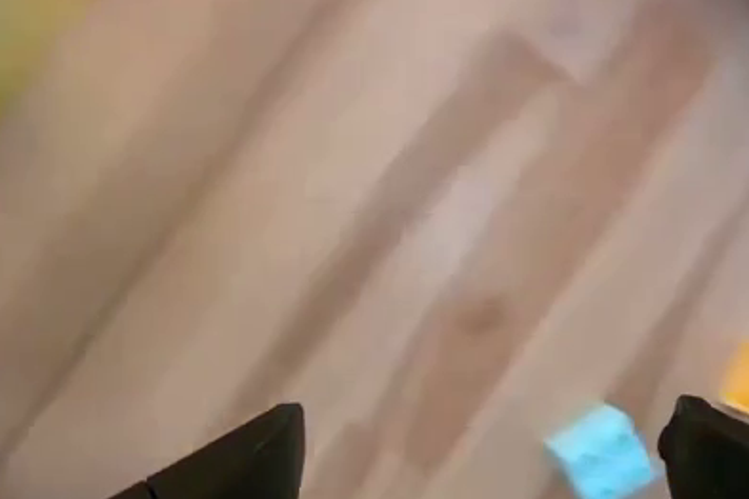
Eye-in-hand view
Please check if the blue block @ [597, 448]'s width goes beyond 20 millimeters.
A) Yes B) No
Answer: A
